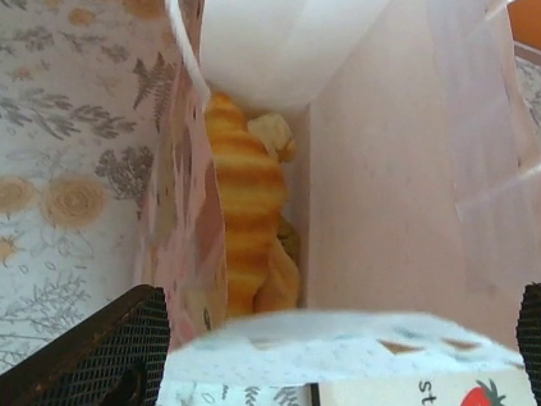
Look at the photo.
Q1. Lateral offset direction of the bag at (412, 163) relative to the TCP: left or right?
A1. right

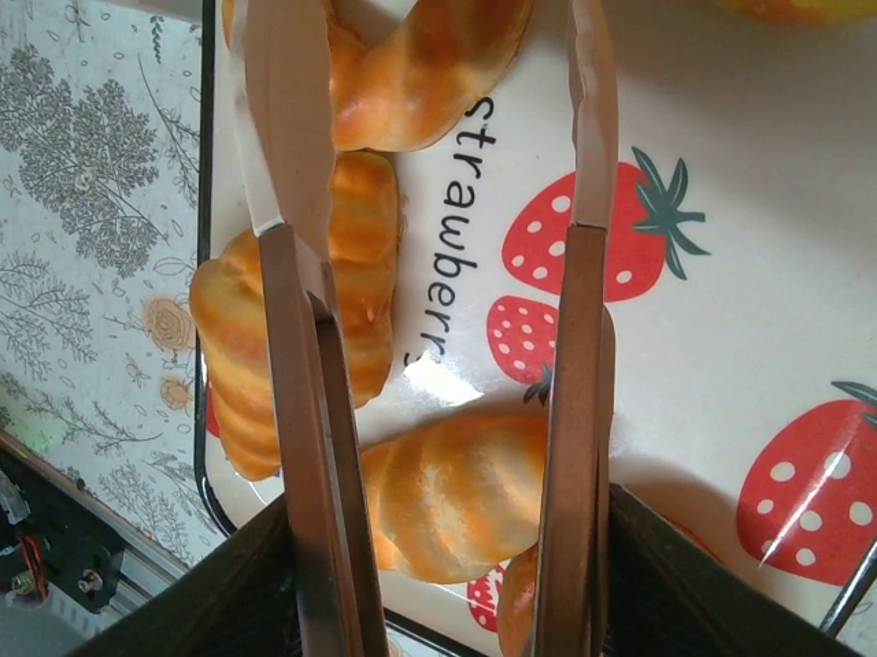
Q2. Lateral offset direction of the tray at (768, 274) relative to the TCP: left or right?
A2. right

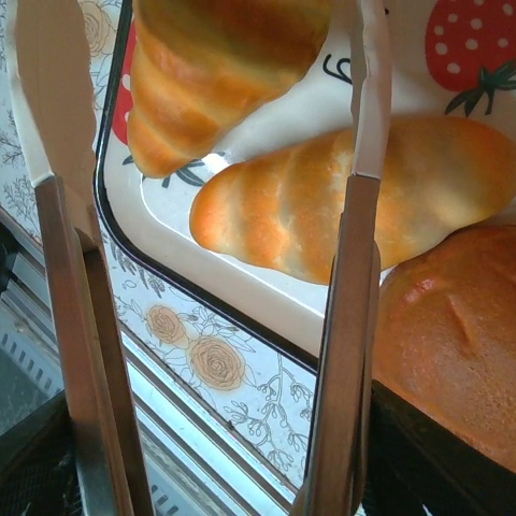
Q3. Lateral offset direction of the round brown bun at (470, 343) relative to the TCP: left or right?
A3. right

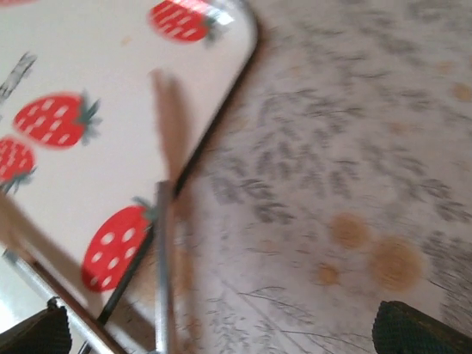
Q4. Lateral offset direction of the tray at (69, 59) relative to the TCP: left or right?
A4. left

